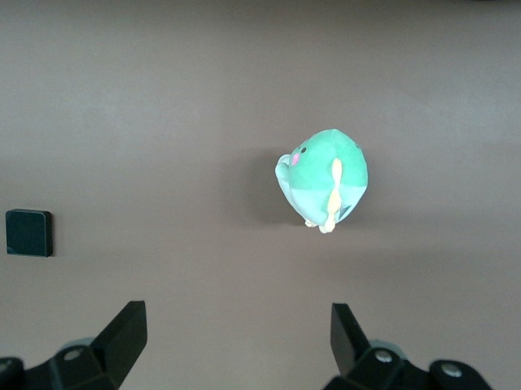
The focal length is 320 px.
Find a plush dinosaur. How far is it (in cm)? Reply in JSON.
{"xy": [322, 176], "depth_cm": 38.4}
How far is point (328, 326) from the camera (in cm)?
59.9
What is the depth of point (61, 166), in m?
0.561
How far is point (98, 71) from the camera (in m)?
0.538
